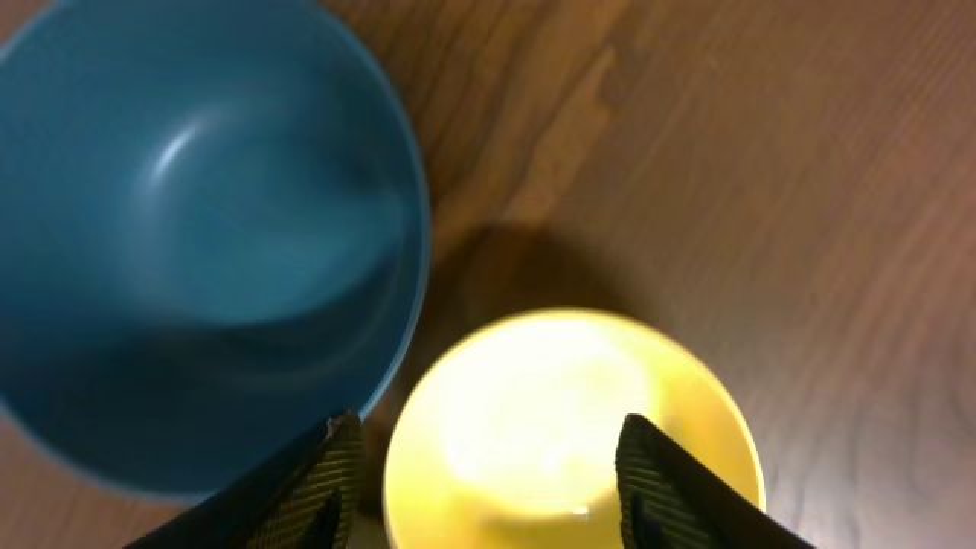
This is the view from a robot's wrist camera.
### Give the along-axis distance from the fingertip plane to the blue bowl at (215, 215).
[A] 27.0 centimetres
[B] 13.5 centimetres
B

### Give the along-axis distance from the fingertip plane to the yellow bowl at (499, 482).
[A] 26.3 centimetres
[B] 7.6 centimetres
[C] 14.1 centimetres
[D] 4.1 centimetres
B

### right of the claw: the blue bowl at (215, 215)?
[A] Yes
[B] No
B

